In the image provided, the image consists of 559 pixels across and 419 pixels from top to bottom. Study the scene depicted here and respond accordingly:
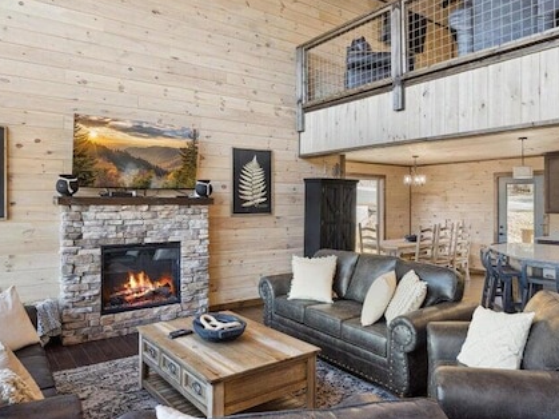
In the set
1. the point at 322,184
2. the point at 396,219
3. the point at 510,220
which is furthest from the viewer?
the point at 396,219

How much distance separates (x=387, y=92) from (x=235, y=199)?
8.18ft

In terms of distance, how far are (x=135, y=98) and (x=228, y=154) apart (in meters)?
1.32

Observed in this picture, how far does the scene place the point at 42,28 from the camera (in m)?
4.75

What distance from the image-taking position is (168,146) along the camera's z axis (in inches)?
211

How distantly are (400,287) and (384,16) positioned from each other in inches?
140

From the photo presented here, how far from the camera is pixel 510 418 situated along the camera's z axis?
1.68 meters

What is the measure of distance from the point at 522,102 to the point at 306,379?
2.89 m

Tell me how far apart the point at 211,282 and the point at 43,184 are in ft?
7.38

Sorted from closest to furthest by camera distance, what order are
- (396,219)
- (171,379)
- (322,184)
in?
(171,379) → (322,184) → (396,219)

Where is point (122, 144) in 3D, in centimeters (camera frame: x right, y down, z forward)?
(-177, -74, 509)

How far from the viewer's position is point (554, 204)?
6702mm

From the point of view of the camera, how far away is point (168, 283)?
539 cm

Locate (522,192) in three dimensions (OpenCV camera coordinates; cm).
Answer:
(470, -32, 772)

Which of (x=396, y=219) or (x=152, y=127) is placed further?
(x=396, y=219)

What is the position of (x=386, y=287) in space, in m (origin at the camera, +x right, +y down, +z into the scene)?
(0.90, 0.66, 3.48)

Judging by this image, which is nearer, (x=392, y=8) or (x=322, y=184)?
(x=392, y=8)

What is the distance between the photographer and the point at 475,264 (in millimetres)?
8518

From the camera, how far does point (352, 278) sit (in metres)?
4.30

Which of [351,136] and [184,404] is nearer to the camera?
[184,404]

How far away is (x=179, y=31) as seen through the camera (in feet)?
18.1

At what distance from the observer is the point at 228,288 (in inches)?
234

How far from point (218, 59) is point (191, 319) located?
3607mm
